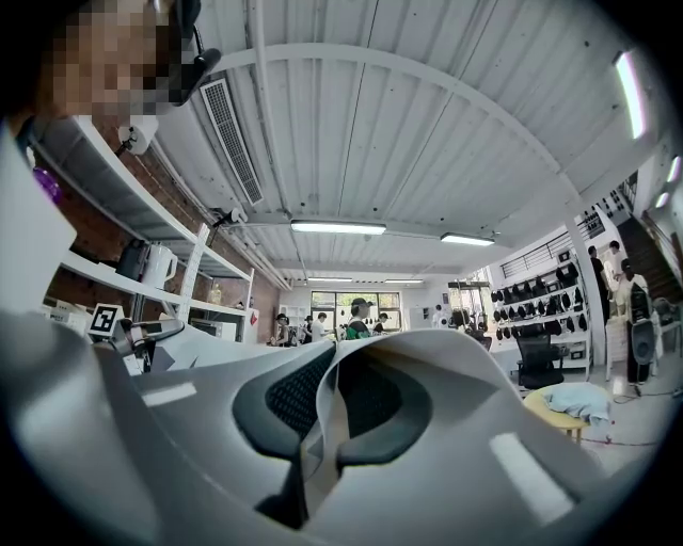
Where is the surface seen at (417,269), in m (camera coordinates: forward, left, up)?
(4.363, -2.200, -0.023)

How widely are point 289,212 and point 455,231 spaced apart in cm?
289.5

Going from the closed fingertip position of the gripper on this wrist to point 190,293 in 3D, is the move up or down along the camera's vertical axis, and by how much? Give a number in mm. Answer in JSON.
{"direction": "down", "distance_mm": 127}

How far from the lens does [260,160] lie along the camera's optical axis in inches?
57.11

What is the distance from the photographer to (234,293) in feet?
8.482

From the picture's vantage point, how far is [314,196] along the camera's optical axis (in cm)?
201.6

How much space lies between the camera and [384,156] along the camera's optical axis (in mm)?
1442

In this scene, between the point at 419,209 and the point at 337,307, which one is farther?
the point at 337,307

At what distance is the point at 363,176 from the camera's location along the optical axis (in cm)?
170.2

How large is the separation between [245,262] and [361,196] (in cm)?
259.8

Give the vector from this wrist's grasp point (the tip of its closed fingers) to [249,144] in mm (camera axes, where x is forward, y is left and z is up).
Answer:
(1145, 908, 1295)

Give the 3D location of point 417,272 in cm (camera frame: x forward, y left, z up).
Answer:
(432.6, -218.2, -11.4)

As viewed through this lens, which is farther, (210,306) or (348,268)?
(348,268)

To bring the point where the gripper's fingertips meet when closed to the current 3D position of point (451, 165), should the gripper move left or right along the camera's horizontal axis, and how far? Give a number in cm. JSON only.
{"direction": "right", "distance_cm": 125.9}

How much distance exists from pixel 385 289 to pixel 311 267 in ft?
9.113

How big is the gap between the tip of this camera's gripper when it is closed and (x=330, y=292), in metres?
5.207

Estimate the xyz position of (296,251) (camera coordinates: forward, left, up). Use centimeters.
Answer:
(360.6, 102.0, 39.7)

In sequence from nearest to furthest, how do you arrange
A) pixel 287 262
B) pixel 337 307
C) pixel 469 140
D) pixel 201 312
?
pixel 469 140, pixel 201 312, pixel 287 262, pixel 337 307

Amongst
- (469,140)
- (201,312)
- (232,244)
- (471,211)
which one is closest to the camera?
(469,140)

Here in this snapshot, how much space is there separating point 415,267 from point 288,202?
12.454 ft

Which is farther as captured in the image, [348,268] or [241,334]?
[348,268]

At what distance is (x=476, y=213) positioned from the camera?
2.112 metres

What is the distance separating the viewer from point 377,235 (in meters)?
2.916

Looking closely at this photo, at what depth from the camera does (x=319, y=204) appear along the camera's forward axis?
2157 mm

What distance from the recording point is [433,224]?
2514 millimetres

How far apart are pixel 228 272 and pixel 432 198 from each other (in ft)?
8.959

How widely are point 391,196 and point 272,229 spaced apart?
81.42 inches
